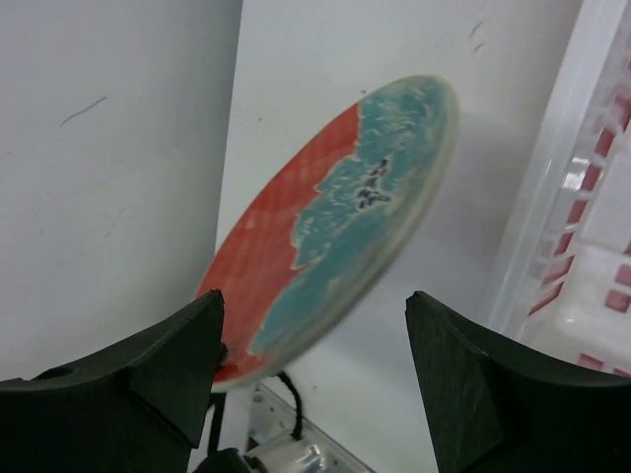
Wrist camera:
Query: How far are the pincers' tips from the dish rack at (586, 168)? (Unit: centimeters) Use a full sentence.
Result: The separation between the fingertips and the dish rack measures 16.5 centimetres.
